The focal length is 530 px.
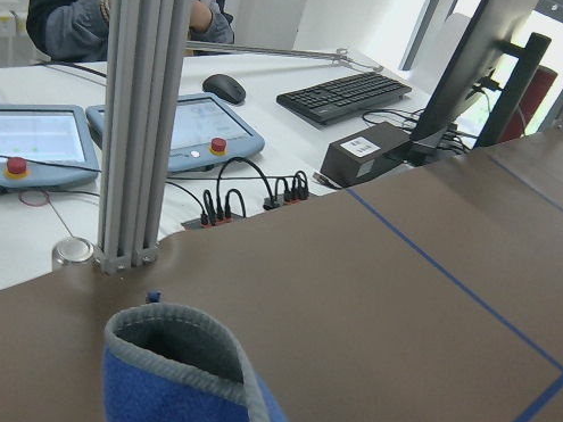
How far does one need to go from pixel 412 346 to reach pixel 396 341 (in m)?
0.019

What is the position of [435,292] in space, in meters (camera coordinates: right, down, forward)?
(0.206, 0.110, 0.720)

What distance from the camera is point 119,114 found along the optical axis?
471 mm

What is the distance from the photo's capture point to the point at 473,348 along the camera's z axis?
2.151ft

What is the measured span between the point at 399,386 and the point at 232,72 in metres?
1.007

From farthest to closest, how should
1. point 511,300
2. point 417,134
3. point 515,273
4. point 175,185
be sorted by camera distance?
point 417,134 > point 175,185 > point 515,273 > point 511,300

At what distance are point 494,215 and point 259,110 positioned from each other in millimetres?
576

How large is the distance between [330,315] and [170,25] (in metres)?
0.370

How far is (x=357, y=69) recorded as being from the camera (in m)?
1.621

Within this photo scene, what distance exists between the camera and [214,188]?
3.130ft

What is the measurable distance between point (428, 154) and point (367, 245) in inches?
19.94

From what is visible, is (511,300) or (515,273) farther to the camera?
(515,273)

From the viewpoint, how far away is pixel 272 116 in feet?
4.055

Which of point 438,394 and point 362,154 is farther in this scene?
point 362,154

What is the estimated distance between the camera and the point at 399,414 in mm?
547

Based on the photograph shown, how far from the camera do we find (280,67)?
149.1 cm

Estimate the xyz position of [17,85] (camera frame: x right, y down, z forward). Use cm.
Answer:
(-52.9, -25.1, 104.4)

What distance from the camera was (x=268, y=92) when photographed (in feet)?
4.395

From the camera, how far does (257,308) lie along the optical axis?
610mm

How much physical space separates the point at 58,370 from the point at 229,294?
0.206 m

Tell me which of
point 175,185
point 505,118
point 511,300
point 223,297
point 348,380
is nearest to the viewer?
point 348,380

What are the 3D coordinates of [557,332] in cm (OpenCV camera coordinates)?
(37.0, 16.4, 72.3)

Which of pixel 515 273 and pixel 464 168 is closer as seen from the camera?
pixel 515 273
